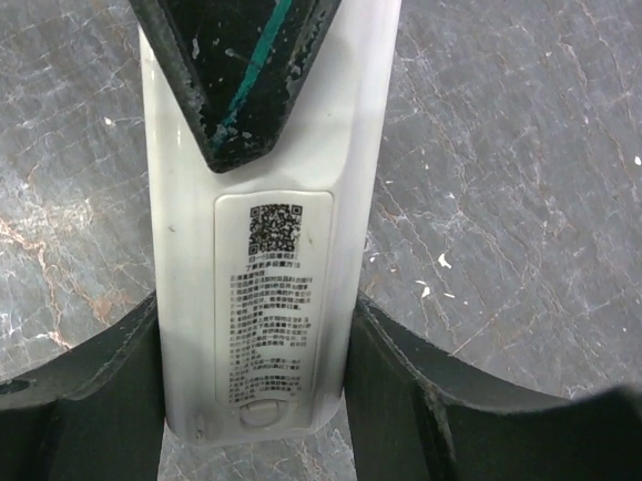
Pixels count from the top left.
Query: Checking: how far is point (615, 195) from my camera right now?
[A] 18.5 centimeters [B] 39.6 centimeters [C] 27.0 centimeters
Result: [B] 39.6 centimeters
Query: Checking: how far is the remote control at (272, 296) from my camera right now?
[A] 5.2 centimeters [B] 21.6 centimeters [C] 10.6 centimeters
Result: [C] 10.6 centimeters
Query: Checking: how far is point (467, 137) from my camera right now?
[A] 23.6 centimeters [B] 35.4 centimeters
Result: [B] 35.4 centimeters
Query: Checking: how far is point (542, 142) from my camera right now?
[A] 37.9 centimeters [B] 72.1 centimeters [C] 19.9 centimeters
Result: [A] 37.9 centimeters
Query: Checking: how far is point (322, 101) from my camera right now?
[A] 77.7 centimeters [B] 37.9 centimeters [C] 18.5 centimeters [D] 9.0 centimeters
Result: [D] 9.0 centimeters
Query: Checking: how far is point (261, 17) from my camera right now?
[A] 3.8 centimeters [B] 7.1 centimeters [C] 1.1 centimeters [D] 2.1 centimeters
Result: [B] 7.1 centimeters
